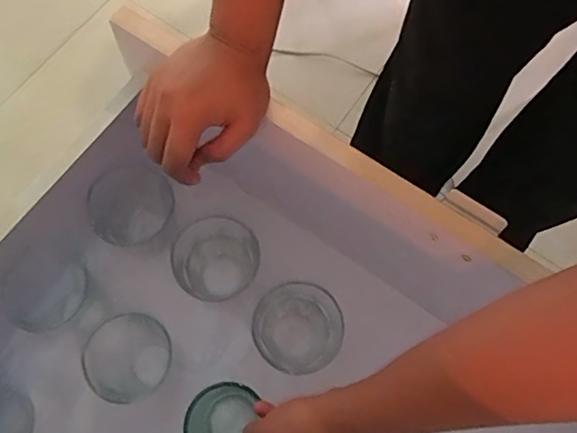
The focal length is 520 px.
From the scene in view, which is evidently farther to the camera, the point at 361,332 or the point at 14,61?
the point at 14,61

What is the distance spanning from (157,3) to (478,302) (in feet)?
3.184

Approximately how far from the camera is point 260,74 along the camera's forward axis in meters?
0.416

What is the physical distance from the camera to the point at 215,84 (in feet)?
1.288

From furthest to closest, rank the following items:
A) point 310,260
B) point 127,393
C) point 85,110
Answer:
point 85,110 > point 310,260 > point 127,393

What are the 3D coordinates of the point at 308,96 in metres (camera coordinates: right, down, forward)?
(0.041, -0.246, 1.066)

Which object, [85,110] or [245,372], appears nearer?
[245,372]

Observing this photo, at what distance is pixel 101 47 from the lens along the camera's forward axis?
1065 millimetres

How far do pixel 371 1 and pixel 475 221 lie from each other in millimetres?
1038

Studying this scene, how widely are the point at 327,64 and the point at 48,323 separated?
775 millimetres

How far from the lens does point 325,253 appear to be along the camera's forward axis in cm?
59.9

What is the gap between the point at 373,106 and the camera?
0.851 metres

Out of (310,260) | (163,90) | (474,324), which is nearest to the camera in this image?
(474,324)

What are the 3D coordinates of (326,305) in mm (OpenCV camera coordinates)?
(38, 89, 516)

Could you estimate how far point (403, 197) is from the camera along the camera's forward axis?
43.0 cm

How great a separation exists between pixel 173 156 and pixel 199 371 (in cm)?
25.9

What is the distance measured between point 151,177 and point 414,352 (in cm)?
32.3

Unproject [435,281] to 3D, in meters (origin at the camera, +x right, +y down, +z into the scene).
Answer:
(0.158, 0.070, 0.560)

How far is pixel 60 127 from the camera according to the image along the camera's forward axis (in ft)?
3.379

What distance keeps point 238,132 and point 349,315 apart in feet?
0.832

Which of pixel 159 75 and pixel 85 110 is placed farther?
pixel 85 110

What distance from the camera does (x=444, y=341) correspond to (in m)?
0.343

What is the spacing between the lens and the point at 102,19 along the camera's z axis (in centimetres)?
109.3
